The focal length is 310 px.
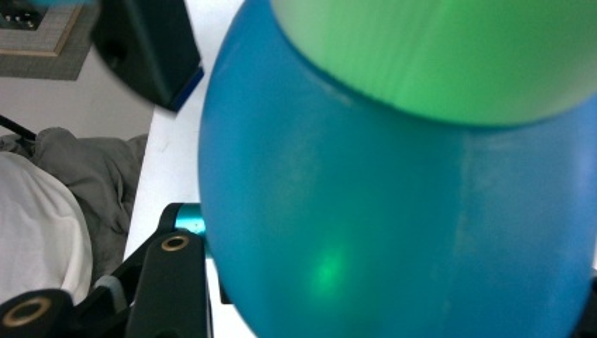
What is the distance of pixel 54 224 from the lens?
0.34m

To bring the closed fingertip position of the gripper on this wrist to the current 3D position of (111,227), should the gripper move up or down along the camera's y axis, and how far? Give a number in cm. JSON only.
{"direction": "down", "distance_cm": 6.7}

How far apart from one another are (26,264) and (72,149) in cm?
13.9

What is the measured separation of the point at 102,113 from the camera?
4.081 feet

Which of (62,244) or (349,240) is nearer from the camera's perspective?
(349,240)

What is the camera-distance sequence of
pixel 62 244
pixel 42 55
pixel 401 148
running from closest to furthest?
pixel 401 148
pixel 62 244
pixel 42 55

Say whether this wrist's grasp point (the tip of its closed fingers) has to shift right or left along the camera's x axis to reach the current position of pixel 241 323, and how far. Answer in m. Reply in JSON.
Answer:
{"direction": "left", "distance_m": 0.065}

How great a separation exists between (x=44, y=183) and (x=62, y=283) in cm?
12.4

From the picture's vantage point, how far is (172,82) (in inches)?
2.03

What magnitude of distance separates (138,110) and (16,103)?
510 millimetres

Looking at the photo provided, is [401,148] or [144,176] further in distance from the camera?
[144,176]

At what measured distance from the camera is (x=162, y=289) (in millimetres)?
59

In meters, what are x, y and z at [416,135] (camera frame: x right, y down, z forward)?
(0.019, -0.005, 0.048)

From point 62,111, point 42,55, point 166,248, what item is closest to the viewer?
point 166,248

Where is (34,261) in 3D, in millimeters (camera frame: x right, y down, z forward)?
(-275, 96, 318)

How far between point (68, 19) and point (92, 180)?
1584 mm

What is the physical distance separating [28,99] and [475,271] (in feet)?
5.59

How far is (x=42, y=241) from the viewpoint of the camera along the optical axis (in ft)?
1.07

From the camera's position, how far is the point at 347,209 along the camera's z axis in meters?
0.05

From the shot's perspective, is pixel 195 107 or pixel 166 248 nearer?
pixel 166 248

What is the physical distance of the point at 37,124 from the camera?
3.981ft

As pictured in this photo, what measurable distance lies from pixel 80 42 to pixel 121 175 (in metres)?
1.41

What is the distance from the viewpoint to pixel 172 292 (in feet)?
0.19

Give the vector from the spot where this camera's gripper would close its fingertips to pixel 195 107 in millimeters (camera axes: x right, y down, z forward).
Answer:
(-150, -94, 308)

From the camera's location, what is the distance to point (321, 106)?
50mm

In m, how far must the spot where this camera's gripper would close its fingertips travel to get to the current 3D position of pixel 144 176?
0.33

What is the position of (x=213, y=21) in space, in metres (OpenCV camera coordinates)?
(-0.137, -0.242, 0.497)
